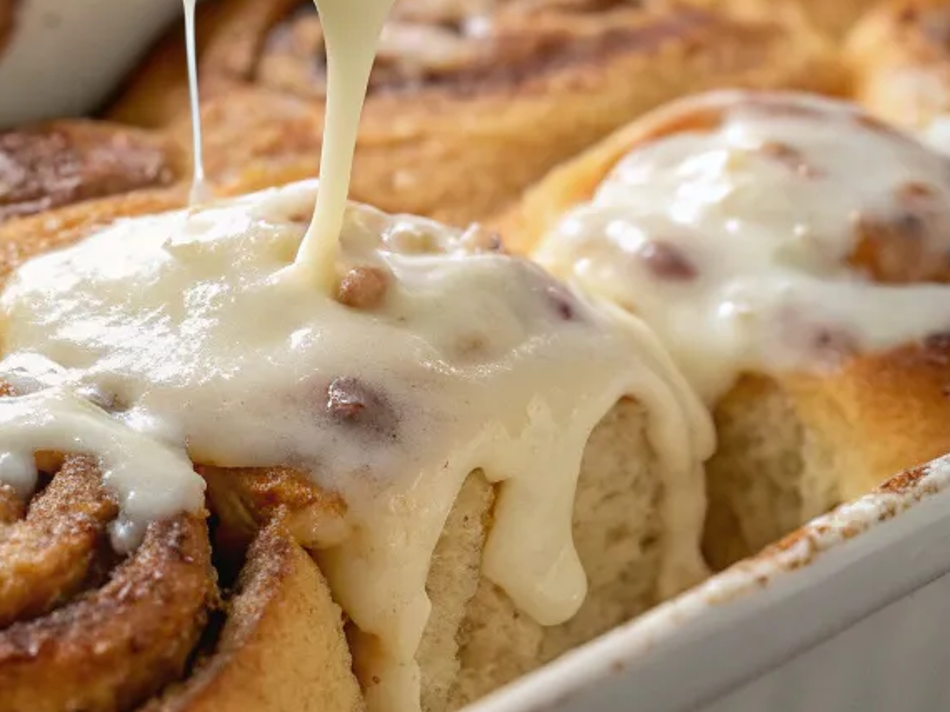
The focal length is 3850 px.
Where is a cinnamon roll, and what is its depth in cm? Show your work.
Position in the image: (462, 74)
Endpoints: (114, 109), (825, 42)
Apparent size = sqrt((825 - 114)^2 + (109 - 42)^2) = 714 px
Physical size ≈ 9.2 cm
Distance = focal length * physical size / apparent size = 3850 * 9.2 / 714 = 49.6 cm
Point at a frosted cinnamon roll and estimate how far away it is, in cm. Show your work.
Position in the image: (395, 424)
Endpoints: (57, 249), (692, 577)
Apparent size = sqrt((692 - 57)^2 + (577 - 249)^2) = 715 px
Physical size ≈ 7.6 cm
Distance = focal length * physical size / apparent size = 3850 * 7.6 / 715 = 40.9 cm
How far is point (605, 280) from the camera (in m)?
0.437
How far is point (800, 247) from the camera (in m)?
0.439
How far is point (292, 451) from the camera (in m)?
0.397
